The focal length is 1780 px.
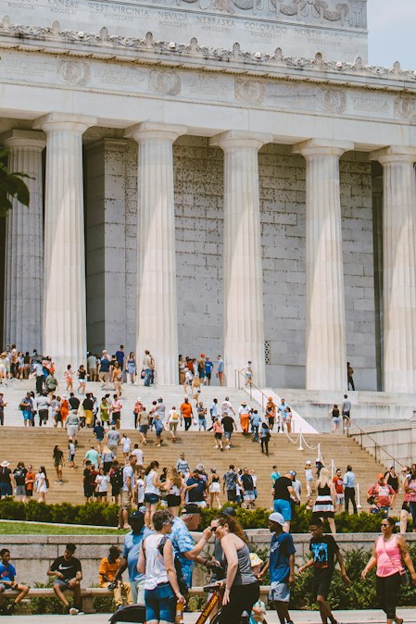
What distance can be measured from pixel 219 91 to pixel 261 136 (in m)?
2.57

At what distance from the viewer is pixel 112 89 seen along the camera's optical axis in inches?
2726

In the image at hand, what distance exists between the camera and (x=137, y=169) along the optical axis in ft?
244

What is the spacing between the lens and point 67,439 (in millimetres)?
56457

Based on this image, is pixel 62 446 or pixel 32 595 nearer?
pixel 32 595

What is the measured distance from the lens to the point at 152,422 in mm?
57639

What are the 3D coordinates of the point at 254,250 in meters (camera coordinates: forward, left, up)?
(71.54, -1.86, 2.48)

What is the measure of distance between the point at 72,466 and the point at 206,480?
7987 mm

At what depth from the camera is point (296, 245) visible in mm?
79169

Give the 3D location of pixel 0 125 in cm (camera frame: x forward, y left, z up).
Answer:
(7059, 827, 742)

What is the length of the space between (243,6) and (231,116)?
904 centimetres

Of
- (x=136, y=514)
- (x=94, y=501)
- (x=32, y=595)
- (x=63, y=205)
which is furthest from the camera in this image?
(x=63, y=205)

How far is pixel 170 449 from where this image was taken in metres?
56.7

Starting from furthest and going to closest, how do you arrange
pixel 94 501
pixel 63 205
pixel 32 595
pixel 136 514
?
pixel 63 205 > pixel 94 501 > pixel 32 595 > pixel 136 514

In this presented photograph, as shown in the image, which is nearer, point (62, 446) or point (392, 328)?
point (62, 446)

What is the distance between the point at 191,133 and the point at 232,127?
172cm

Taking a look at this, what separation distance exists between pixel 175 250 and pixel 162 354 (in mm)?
6287

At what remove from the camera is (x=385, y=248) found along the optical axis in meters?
74.6

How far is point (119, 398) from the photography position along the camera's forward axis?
207ft

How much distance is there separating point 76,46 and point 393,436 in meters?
20.1

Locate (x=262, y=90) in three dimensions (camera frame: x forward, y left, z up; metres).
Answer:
(72.20, -2.23, 9.05)

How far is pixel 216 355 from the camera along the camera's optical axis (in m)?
76.7

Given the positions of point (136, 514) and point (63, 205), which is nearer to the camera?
point (136, 514)
